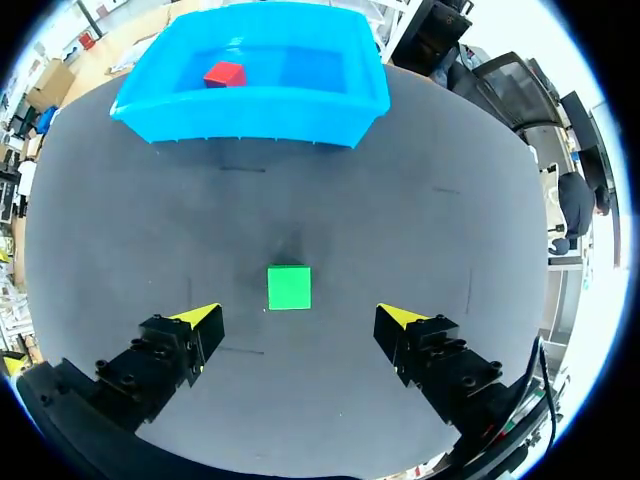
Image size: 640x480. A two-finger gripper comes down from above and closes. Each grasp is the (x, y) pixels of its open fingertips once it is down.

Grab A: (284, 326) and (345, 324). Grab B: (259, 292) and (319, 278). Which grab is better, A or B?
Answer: B

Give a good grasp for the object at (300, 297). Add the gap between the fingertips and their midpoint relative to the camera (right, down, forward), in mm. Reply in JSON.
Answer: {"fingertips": [[257, 283], [321, 283]], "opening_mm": 49, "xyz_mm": [-14, 38, 158]}

